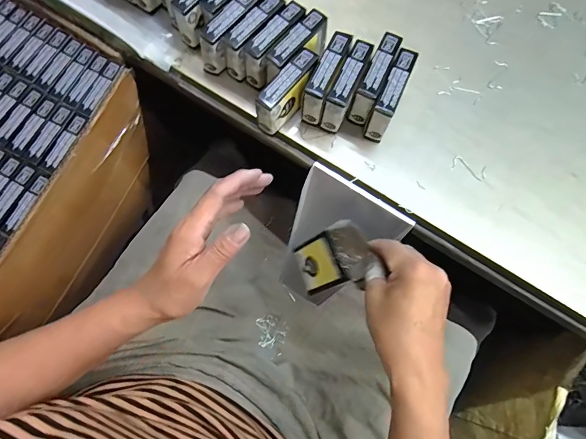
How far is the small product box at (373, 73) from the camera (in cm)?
37.3
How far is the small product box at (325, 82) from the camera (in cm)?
37.1
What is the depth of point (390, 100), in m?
0.36
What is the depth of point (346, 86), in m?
0.36
